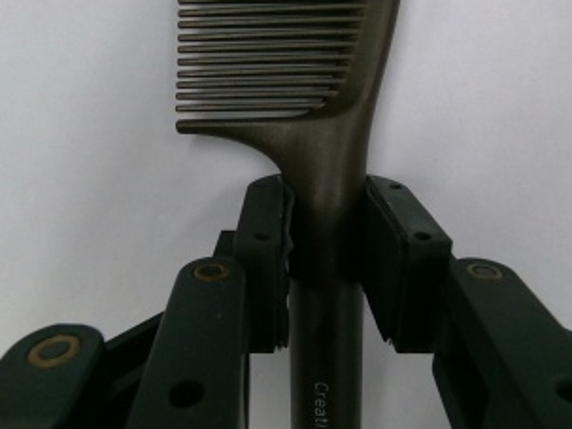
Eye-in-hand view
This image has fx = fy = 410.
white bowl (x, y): white bowl not found
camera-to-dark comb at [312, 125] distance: 8.1 cm
